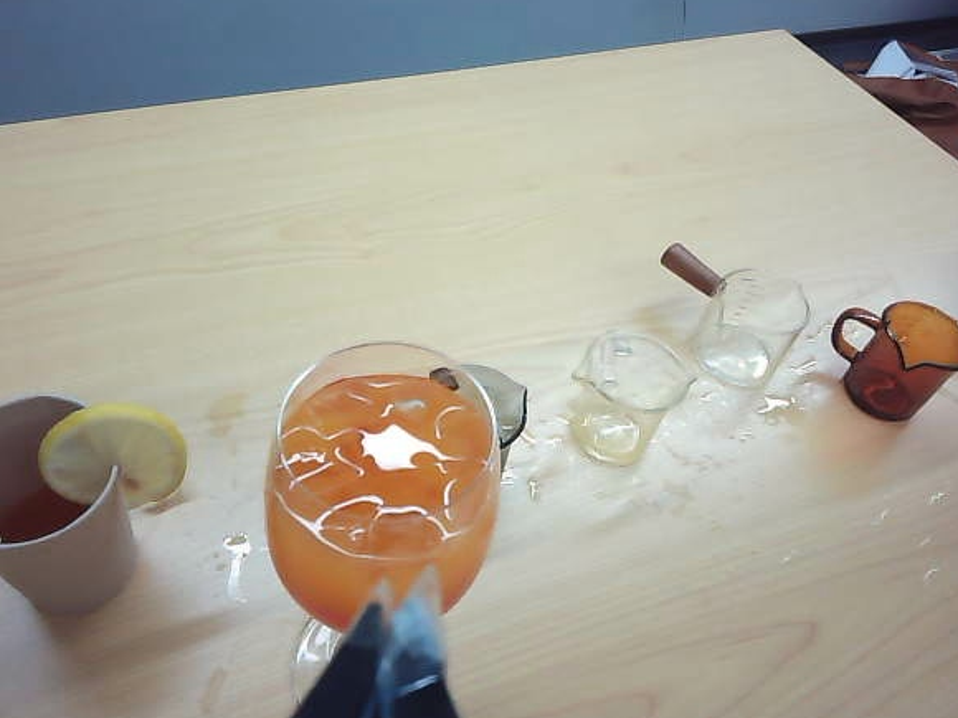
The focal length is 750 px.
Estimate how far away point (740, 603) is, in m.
0.407
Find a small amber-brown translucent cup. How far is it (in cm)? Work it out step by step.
Pixel: (902, 360)
Edge pixels: (859, 309), (934, 395)
Size in the image = √((934 - 859)² + (395 - 309)²) = 114 px
Physical size ≈ 7.3 cm
Distance from the camera = focal length × physical size / size in the image = 750 × 7.3 / 114 = 48.0 cm
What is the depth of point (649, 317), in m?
0.547
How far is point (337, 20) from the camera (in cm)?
173.8
